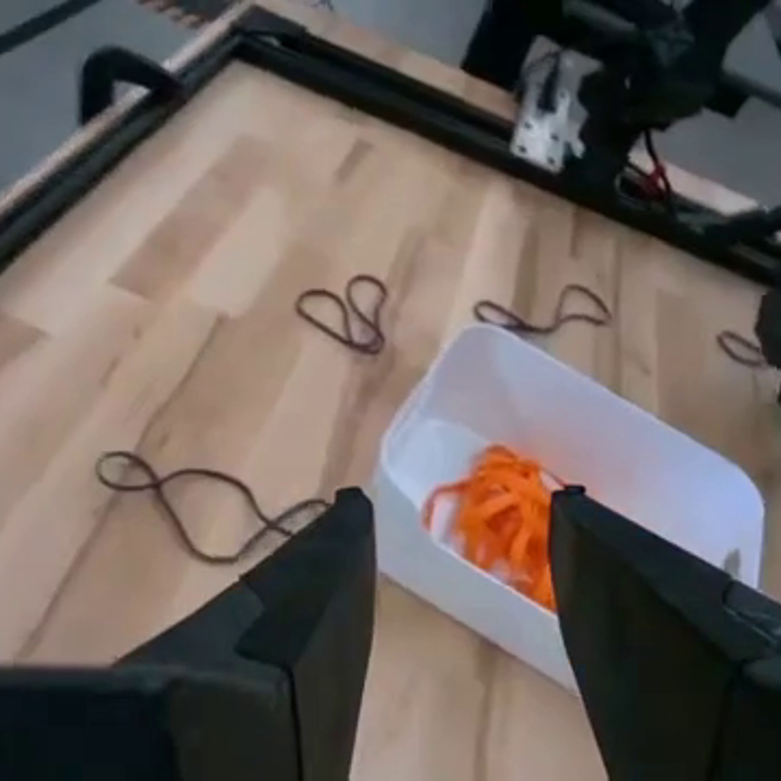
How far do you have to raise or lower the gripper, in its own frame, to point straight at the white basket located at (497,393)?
8.9 cm down.
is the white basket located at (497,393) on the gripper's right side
Yep.
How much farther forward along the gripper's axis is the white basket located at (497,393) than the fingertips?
31.1 cm.
